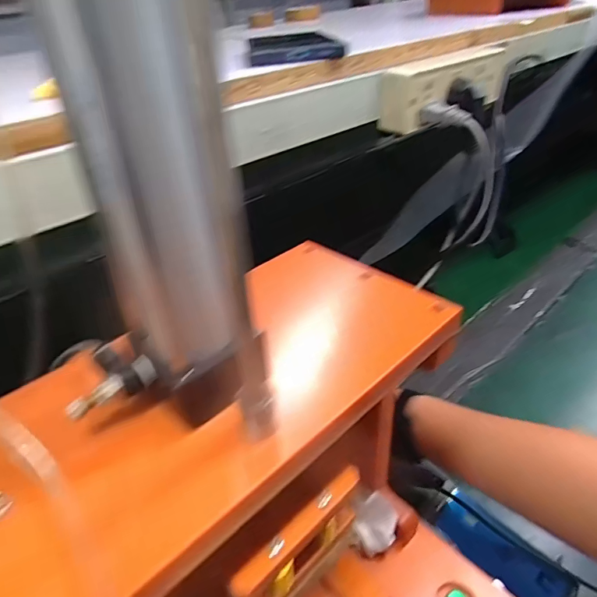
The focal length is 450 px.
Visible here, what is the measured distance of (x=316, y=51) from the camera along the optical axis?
347mm

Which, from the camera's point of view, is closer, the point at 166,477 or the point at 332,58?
the point at 166,477

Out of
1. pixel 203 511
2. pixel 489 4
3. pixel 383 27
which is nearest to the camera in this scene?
pixel 203 511

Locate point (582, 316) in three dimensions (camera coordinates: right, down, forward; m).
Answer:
(0.500, 0.031, 0.788)

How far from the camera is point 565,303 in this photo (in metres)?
0.806

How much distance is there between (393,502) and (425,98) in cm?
34.8

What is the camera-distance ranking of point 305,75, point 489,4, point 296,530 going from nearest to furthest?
point 296,530 < point 305,75 < point 489,4

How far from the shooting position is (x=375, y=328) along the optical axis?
263 mm

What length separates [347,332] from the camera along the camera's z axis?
10.65 inches

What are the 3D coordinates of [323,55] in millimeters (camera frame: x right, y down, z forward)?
(20, -189, 348)

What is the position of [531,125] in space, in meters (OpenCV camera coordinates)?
(0.402, -0.298, 0.770)

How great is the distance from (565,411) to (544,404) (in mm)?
42

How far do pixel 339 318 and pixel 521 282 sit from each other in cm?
73.6

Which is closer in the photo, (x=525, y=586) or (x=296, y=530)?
(x=296, y=530)

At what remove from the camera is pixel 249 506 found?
0.562 feet

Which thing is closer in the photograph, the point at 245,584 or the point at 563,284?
the point at 245,584

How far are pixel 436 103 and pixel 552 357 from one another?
24.65 inches

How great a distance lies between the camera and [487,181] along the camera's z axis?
0.467 metres

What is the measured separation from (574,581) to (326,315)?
38.8 centimetres

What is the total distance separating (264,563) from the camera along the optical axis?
0.619 ft

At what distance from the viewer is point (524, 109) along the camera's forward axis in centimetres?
76.2

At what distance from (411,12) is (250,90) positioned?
1244 millimetres

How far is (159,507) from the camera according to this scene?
163 mm
